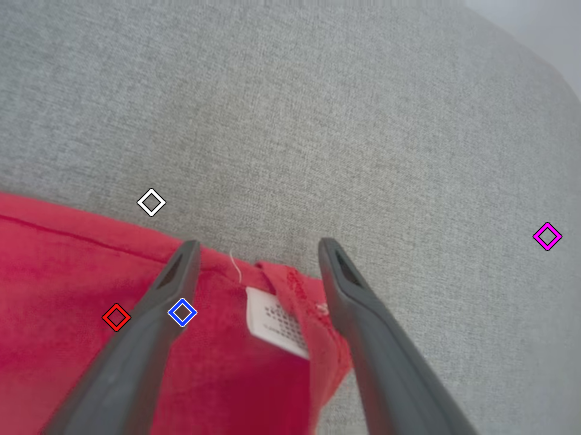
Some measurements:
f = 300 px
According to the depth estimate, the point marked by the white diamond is 11.1 cm from the camera.
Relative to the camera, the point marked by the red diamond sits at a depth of 10.2 cm.
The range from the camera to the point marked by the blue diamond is 8.2 cm.
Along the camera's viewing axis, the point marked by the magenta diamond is 21.2 cm out.
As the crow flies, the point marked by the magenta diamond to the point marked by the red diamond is 26.8 cm.
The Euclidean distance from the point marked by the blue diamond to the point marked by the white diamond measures 5.0 cm.
